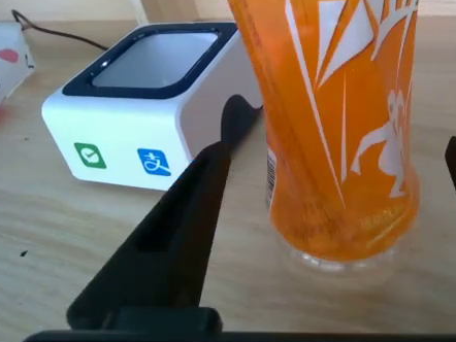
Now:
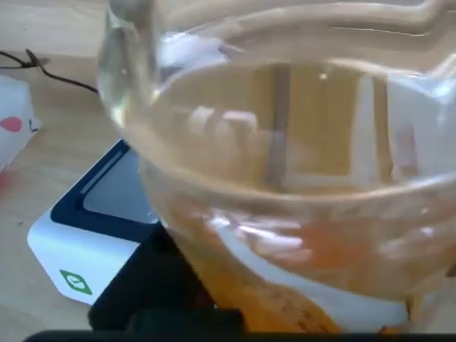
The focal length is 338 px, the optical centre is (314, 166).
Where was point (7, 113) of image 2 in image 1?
[3, 46]
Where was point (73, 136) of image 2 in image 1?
[69, 76]
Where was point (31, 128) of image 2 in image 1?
[27, 63]
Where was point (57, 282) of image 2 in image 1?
[71, 163]
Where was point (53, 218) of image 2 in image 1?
[65, 93]
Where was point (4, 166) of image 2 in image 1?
[3, 97]
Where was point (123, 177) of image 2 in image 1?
[129, 67]
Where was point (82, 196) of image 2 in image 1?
[91, 77]
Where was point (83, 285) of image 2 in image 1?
[97, 158]
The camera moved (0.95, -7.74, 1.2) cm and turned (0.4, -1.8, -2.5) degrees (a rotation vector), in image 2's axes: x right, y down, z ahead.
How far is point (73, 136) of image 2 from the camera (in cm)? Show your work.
Match in image 1: (69, 76)
Lens distortion: small
With the camera's turn undone = (69, 76) rotated by (-0.4, 1.8, 2.5) degrees = (89, 70)
Shift in y = 70 − 136 = -66 px
Pixels from centre = 70 − 166 = -96 px
Depth = (focal length × move down − pixels from centre × move ahead) ÷ shift = (338 × (-7.74) − (-96) × 1.2) ÷ (-66) = (-2616.12 − (-115.2)) ÷ (-66) = -2500.92 ÷ (-66) = 37.9 cm
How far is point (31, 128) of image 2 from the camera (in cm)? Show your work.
Match in image 1: (27, 63)
Lens distortion: small
With the camera's turn undone = (27, 63) rotated by (-0.4, 1.8, 2.5) degrees = (50, 56)
Shift in y = 56 − 128 = -72 px
Pixels from centre = 56 − 166 = -110 px
Depth = (focal length × move down − pixels from centre × move ahead) ÷ shift = (338 × (-7.74) − (-110) × 1.2) ÷ (-72) = (-2616.12 − (-132)) ÷ (-72) = -2484.12 ÷ (-72) = 34.5 cm
